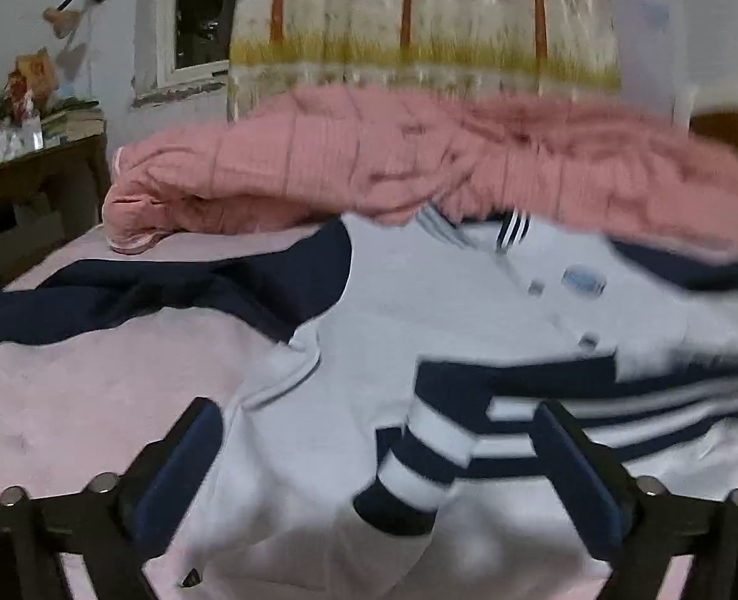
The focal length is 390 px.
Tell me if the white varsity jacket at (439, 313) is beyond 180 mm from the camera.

yes

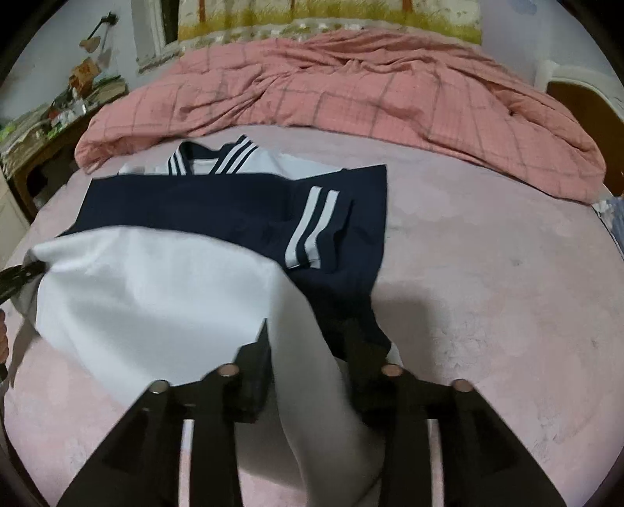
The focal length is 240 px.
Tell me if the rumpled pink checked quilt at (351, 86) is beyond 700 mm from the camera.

no

